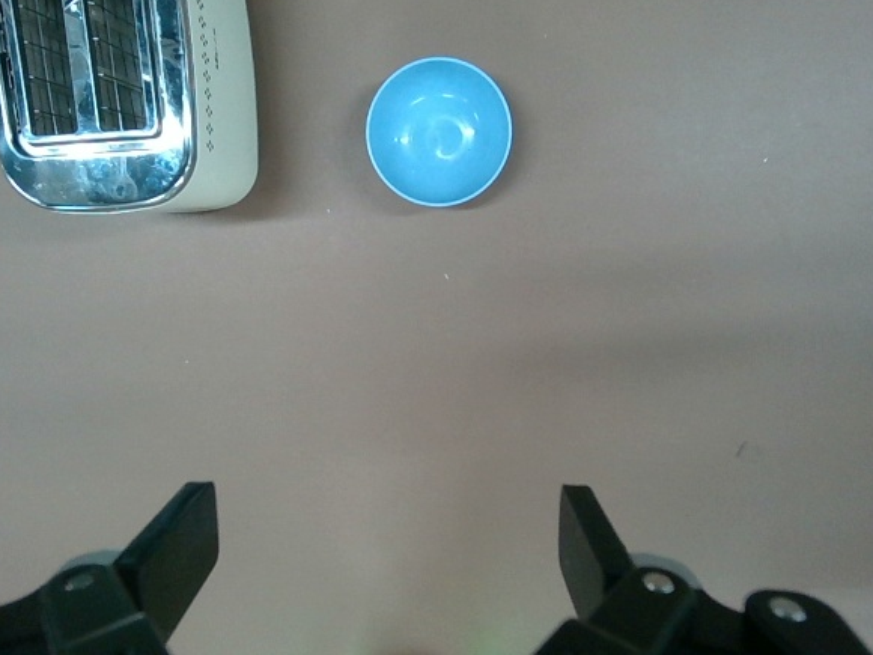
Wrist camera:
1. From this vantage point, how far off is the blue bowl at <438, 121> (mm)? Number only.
568
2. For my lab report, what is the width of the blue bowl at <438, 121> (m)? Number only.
0.136
